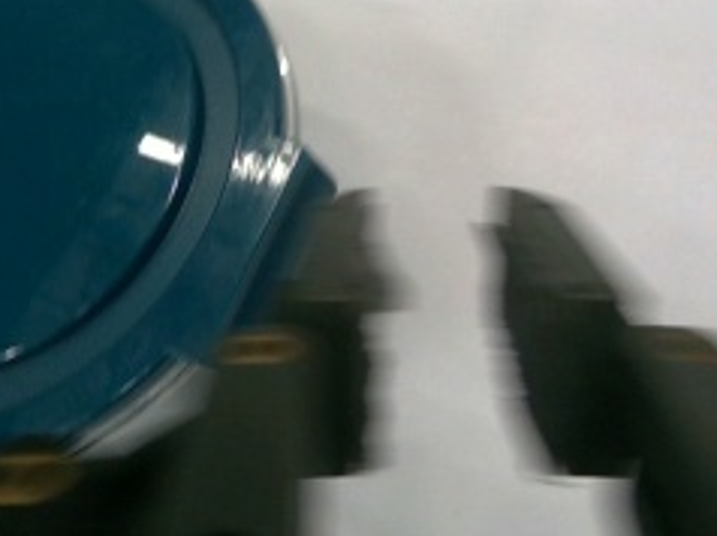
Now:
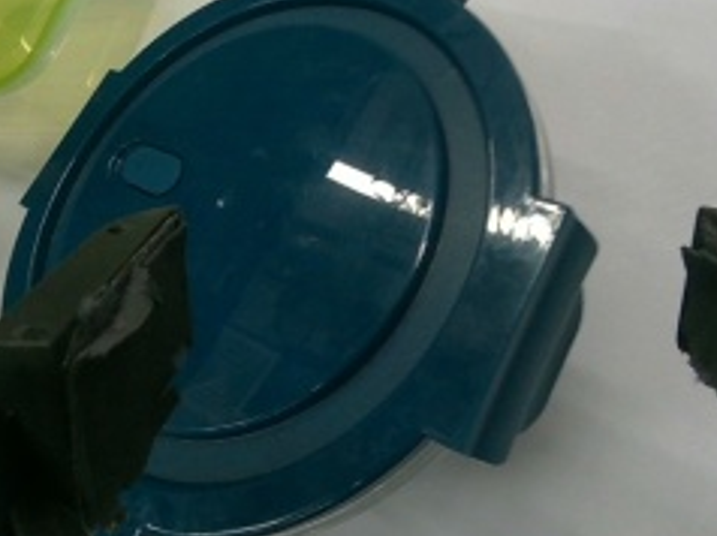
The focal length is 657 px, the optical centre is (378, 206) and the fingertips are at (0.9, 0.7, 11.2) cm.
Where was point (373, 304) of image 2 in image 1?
[125, 242]
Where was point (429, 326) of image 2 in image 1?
[177, 259]
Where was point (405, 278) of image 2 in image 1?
[156, 217]
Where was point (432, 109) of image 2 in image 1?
[192, 64]
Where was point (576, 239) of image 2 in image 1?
[312, 174]
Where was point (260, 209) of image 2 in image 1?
[18, 157]
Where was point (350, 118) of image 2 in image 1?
[113, 70]
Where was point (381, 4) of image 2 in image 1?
out of view
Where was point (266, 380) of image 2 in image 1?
[19, 317]
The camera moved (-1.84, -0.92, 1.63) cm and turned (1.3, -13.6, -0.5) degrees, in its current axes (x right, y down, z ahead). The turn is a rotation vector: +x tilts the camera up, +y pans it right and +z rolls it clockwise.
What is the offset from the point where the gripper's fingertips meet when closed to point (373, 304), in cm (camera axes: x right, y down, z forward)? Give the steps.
Match in image 1: (125, 242)
Lens distortion: small
With the camera's turn undone = (125, 242) rotated by (-1.3, 13.6, 0.5) degrees = (291, 253)
Parallax in x = 291 - 373 = -82 px
Pixels from centre = 291 - 378 = -87 px
Depth = (focal length * move right - pixels from centre * move ahead) / parallax = (657 * (-1.84) - (-87) * 1.63) / (-82) = (-1208.88 - (-141.81)) / (-82) = -1067.07 / (-82) = 13.0 cm
Right of the camera = (x - centre x) * depth / focal length = (373 - 378) * 13.0 / 657 = -0.1 cm
Down from the camera = (y - centre y) * depth / focal length = (304 - 206) * 13.0 / 657 = 1.9 cm
From the fingertips = (right, down, depth) - fingertips = (-0.1, 1.9, 13.0) - (0.9, 0.7, 11.2) = (-1.0, 1.2, 1.8) cm
Would the fingertips close on that exact spot? maybe
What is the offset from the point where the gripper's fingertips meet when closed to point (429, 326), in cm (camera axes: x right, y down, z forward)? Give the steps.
Match in image 1: (177, 259)
Lens distortion: small
With the camera's turn undone = (177, 259) rotated by (-1.3, 13.6, 0.5) degrees = (338, 271)
Parallax in x = 338 - 429 = -91 px
Pixels from centre = 338 - 378 = -40 px
Depth = (focal length * move right - pixels from centre * move ahead) / parallax = (657 * (-1.84) - (-40) * 1.63) / (-91) = (-1208.88 - (-65.2)) / (-91) = -1143.68 / (-91) = 12.6 cm
Right of the camera = (x - centre x) * depth / focal length = (429 - 378) * 12.6 / 657 = 1.0 cm
Down from the camera = (y - centre y) * depth / focal length = (326 - 206) * 12.6 / 657 = 2.3 cm
From the fingertips = (right, down, depth) - fingertips = (1.0, 2.3, 12.6) - (0.9, 0.7, 11.2) = (0.1, 1.6, 1.4) cm
Would the fingertips close on that exact spot? no
